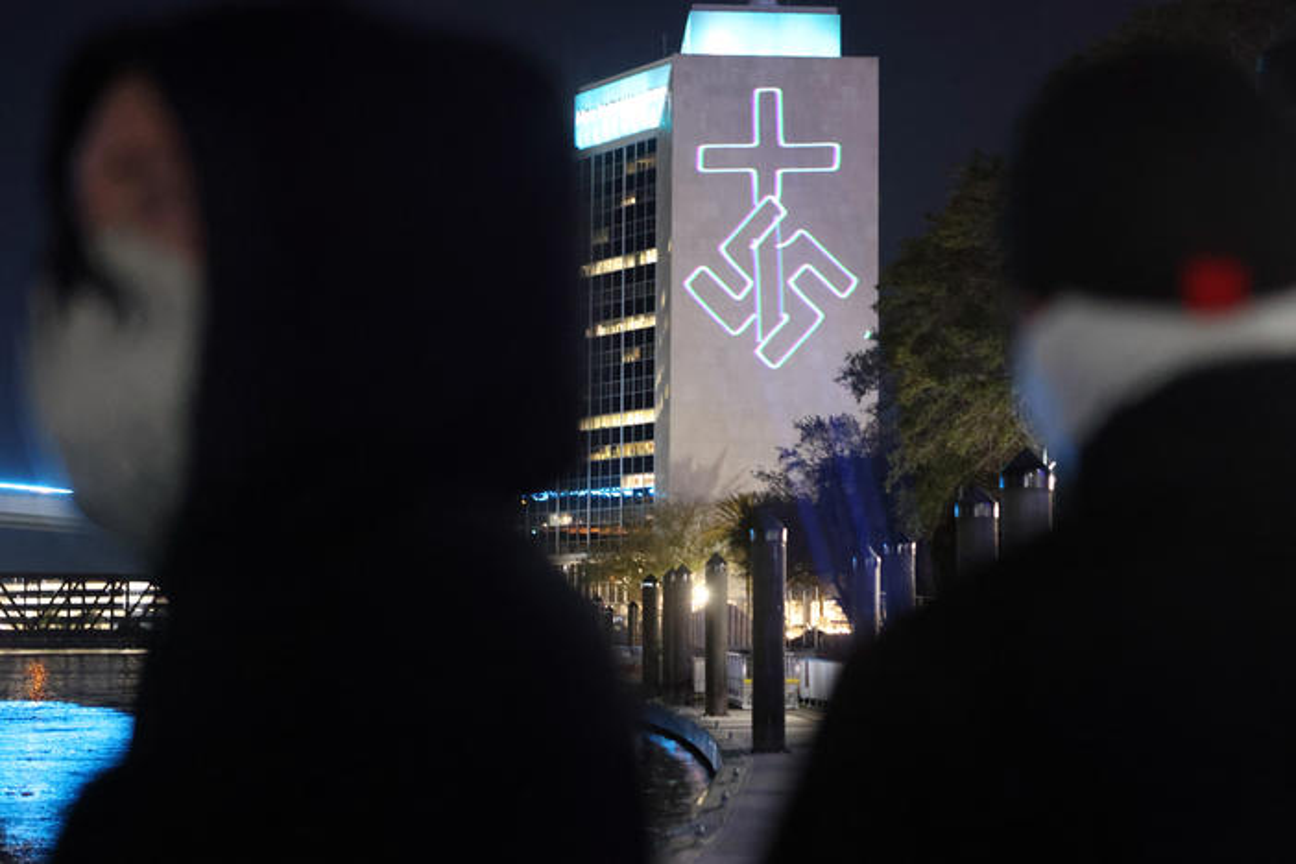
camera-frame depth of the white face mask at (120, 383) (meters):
1.11
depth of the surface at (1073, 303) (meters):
1.11
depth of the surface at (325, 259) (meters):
1.11
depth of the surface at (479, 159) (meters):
1.12
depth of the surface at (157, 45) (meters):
1.11
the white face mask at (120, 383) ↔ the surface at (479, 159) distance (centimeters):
20
